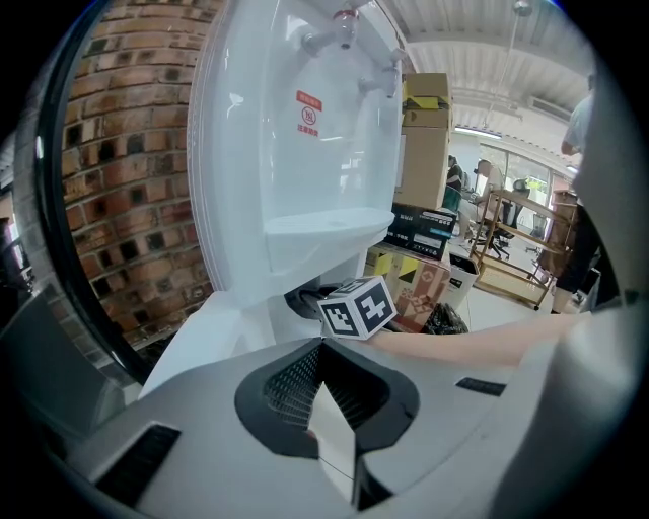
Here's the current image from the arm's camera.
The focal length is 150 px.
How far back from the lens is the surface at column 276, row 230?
Somewhere near 10.0 centimeters.
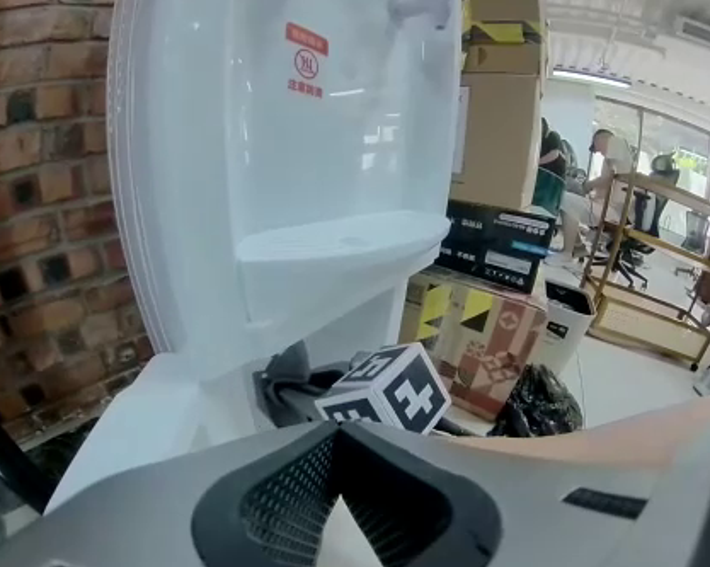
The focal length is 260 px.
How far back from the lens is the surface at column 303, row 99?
Somewhere near 13.2 centimeters.
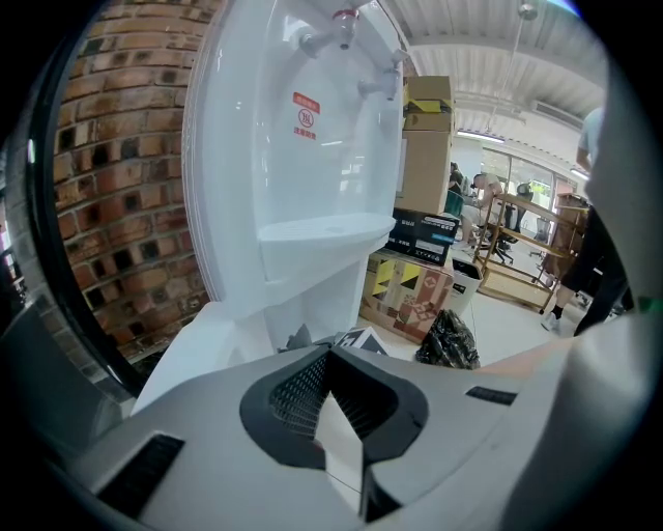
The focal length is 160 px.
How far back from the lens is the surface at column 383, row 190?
Somewhere near 25.8 centimeters.
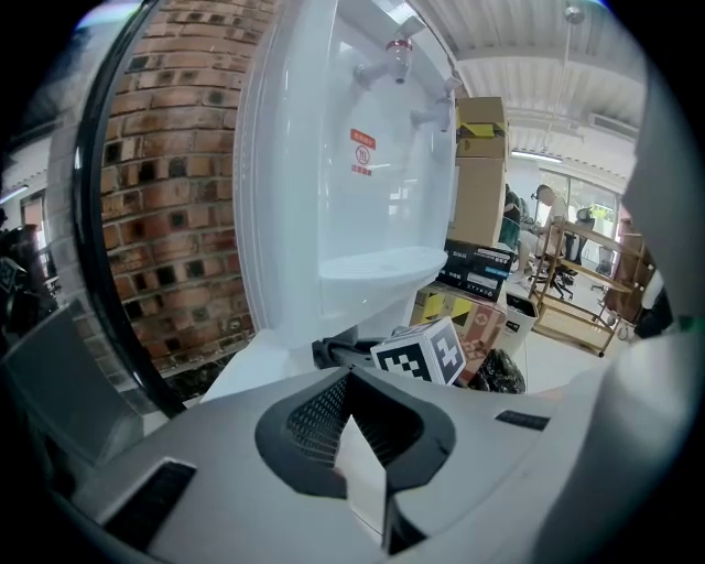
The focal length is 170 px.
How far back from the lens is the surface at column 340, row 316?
Somewhere near 13.5 centimeters.
